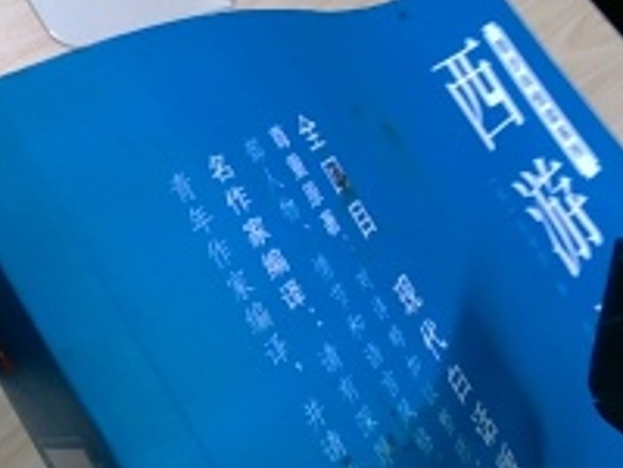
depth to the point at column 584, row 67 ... 42 centimeters
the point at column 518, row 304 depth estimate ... 13 centimeters
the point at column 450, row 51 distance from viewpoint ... 15 centimeters
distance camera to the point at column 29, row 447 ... 17 centimeters
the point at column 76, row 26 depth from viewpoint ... 23 centimeters
